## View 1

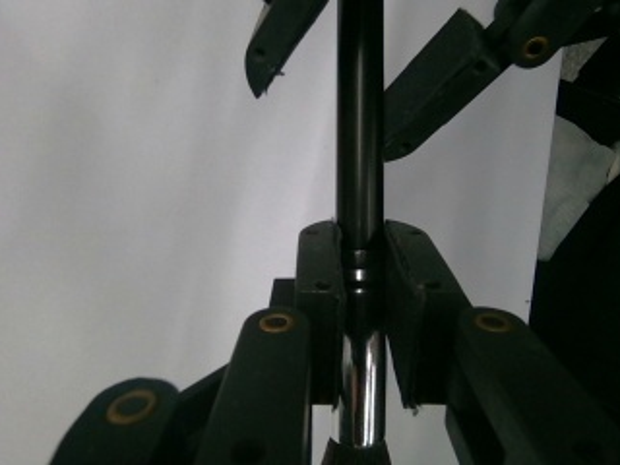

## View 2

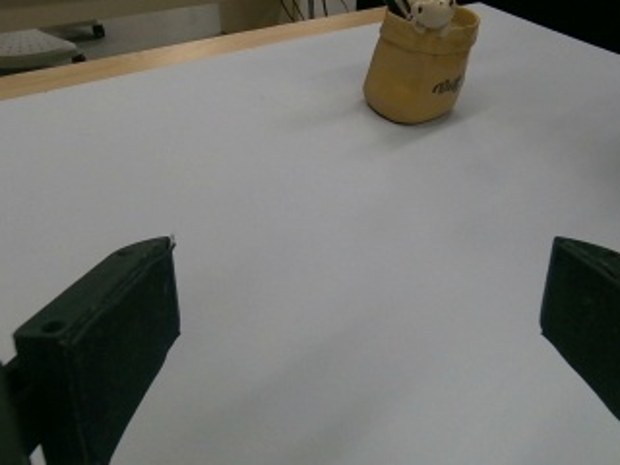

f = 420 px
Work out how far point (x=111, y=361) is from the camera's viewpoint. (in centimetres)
7.1 cm
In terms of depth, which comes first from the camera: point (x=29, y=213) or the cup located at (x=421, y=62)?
point (x=29, y=213)
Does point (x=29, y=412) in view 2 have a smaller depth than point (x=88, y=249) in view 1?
yes
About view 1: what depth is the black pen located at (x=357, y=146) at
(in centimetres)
8.8 cm
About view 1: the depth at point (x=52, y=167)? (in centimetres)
19.1 cm
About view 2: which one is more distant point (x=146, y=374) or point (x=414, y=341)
point (x=414, y=341)
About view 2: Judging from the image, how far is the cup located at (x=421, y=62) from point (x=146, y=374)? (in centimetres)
30.2 cm
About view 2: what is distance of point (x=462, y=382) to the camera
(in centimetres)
18.8 cm
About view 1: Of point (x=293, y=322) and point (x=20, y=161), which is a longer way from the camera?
point (x=20, y=161)
